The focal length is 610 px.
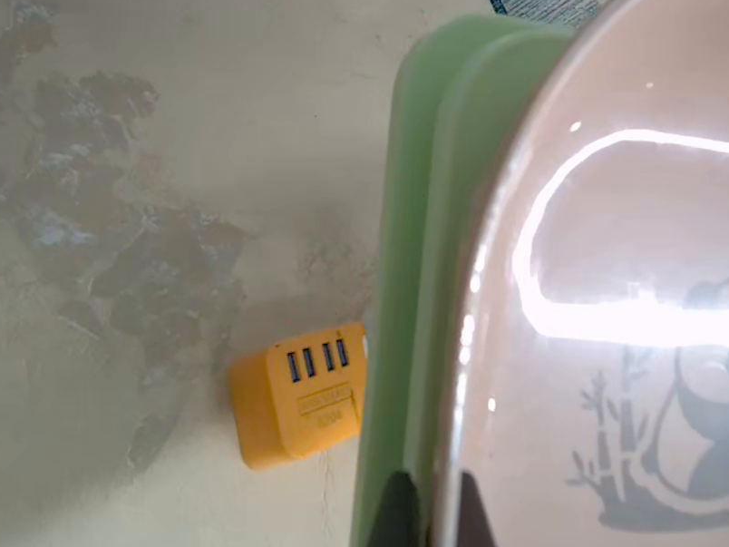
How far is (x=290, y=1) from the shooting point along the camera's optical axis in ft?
1.376

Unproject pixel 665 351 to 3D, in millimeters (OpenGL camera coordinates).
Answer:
(66, -15, -130)

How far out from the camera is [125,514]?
0.267m

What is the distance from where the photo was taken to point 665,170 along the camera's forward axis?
0.117 m

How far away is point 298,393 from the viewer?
0.296 m

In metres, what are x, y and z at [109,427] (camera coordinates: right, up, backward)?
(-0.099, -0.054, -0.270)

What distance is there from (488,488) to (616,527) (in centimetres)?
3.5

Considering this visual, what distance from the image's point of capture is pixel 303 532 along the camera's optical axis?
316 millimetres

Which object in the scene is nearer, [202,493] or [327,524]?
[202,493]

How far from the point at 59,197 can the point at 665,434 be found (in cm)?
25.2

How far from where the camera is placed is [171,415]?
0.287 meters

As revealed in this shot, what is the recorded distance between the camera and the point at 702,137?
0.380ft

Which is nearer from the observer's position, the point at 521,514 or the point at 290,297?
the point at 521,514

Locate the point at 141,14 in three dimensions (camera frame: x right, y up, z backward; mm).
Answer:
(-120, 134, -333)

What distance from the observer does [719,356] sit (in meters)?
0.133

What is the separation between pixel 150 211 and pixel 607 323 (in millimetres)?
239

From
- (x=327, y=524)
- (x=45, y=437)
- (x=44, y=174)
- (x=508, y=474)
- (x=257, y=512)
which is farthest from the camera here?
(x=327, y=524)

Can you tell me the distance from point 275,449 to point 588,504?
0.587 ft

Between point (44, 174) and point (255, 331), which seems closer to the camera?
point (44, 174)

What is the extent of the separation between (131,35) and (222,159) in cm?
7.6

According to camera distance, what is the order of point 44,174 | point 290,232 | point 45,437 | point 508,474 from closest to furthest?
point 508,474, point 45,437, point 44,174, point 290,232

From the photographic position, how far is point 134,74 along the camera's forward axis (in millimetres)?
319

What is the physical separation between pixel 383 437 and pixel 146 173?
242 millimetres
